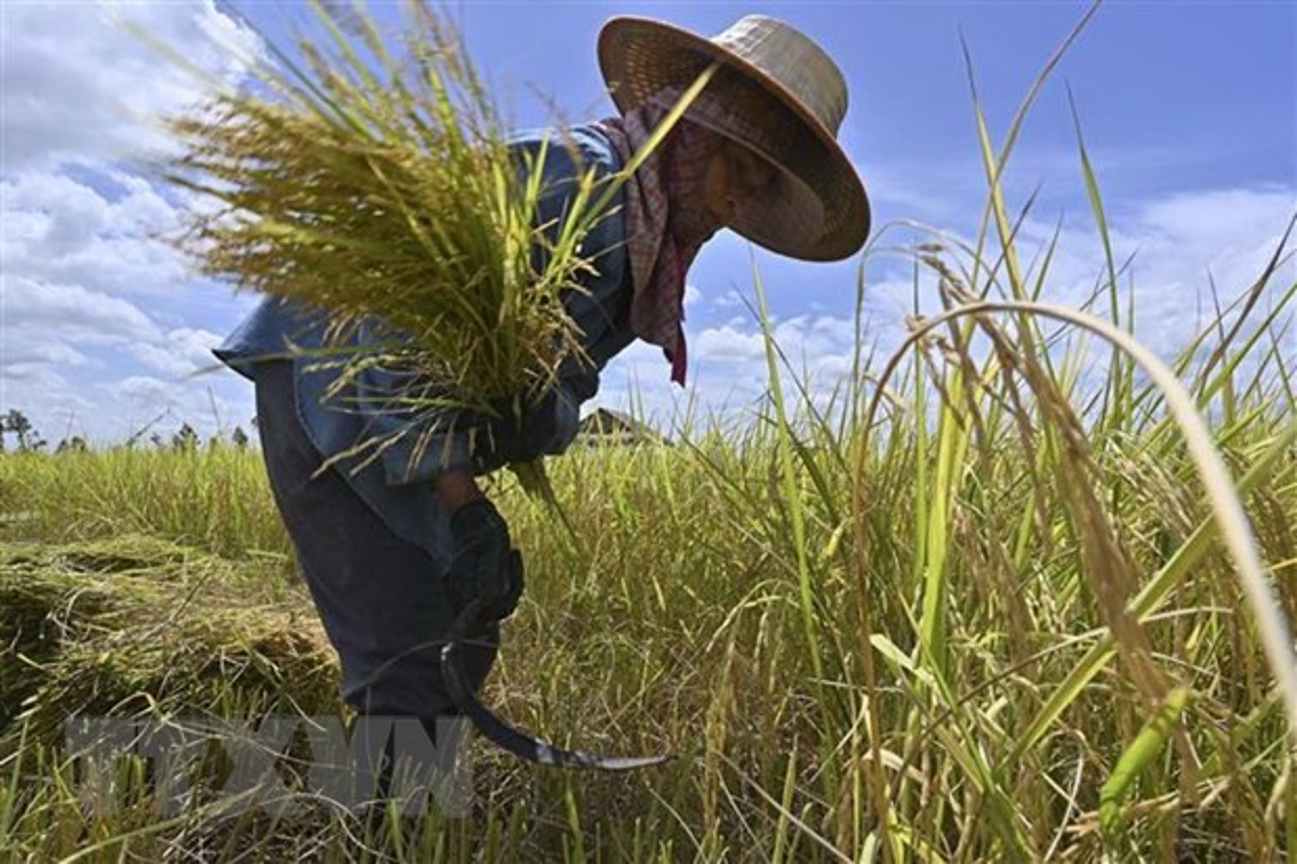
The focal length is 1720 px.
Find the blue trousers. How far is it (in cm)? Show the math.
Position in the image: (360, 572)
Endpoints: (256, 367), (440, 714)
Apparent size = sqrt((440 - 256)^2 + (714 - 367)^2) = 393 px
Physical size ≈ 50.7 cm
Distance = focal length * physical size / apparent size = 1720 * 50.7 / 393 = 221.9 cm
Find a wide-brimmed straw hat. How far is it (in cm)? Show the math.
Position in the image: (758, 118)
Endpoints: (618, 17), (867, 231)
Apparent size = sqrt((867 - 618)^2 + (231 - 17)^2) = 328 px
Physical size ≈ 44.1 cm
Distance = focal length * physical size / apparent size = 1720 * 44.1 / 328 = 231.3 cm
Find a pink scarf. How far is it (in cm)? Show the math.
Position in the image: (664, 222)
Endpoints: (662, 107), (674, 381)
Apparent size = sqrt((674 - 662)^2 + (381 - 107)^2) = 274 px
Physical size ≈ 35.3 cm
Distance = focal length * physical size / apparent size = 1720 * 35.3 / 274 = 221.6 cm
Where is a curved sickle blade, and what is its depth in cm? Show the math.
Position in the image: (511, 733)
Endpoints: (442, 668), (660, 764)
Apparent size = sqrt((660 - 442)^2 + (764 - 668)^2) = 238 px
Physical size ≈ 27.1 cm
Distance = focal length * physical size / apparent size = 1720 * 27.1 / 238 = 195.8 cm
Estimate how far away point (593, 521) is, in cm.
279.1
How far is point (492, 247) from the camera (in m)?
1.66
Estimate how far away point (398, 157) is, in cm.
158.5
